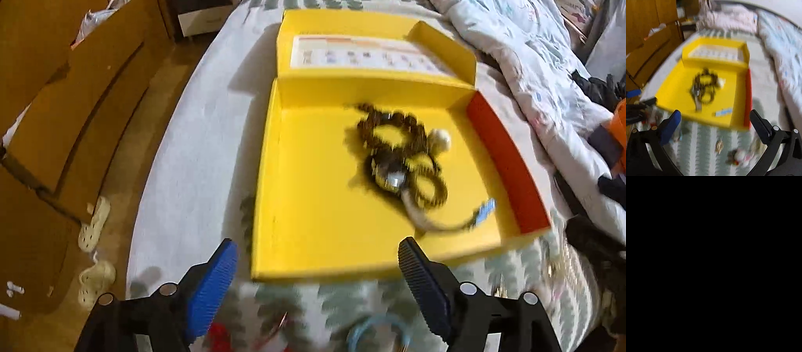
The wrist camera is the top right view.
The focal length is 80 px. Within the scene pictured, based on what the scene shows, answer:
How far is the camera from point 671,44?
1102mm

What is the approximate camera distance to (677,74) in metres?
0.371

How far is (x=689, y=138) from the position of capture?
0.227 metres

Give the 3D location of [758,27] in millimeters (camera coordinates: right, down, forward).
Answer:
(491, -671, 660)

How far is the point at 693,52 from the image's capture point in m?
0.429

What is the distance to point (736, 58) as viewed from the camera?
37.4cm

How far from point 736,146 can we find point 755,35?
96.1 centimetres

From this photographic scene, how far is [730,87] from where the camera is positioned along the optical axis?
0.325 metres

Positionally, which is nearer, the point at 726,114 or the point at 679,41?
the point at 726,114

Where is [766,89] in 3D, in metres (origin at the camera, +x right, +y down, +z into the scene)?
(0.231, 0.005, 0.320)

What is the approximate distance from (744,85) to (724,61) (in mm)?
133

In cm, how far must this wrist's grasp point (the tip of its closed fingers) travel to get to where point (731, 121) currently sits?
14.5

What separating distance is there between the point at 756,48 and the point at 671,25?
141.9cm

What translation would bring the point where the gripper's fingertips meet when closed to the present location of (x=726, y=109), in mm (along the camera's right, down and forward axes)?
(36, 34, 130)

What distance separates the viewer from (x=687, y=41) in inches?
24.80

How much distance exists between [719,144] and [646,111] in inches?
12.62

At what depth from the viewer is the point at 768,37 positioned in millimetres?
515

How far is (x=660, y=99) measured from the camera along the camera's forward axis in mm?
281

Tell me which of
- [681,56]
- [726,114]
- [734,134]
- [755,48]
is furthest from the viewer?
[755,48]

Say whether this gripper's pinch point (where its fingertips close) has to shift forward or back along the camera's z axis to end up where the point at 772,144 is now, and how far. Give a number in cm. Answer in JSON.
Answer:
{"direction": "back", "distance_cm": 8.6}

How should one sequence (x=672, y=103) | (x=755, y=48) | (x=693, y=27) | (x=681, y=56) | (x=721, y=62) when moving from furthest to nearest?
(x=693, y=27)
(x=755, y=48)
(x=681, y=56)
(x=721, y=62)
(x=672, y=103)

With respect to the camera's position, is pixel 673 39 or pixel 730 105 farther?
pixel 673 39

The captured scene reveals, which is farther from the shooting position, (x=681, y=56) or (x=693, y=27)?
(x=693, y=27)

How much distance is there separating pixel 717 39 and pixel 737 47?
14.7 cm

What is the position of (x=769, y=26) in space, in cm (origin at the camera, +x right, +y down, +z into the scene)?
(61.1, -68.3, 58.5)

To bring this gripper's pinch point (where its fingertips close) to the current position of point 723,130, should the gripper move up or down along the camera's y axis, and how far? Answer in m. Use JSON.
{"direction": "down", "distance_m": 0.094}

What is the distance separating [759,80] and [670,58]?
54.5 cm
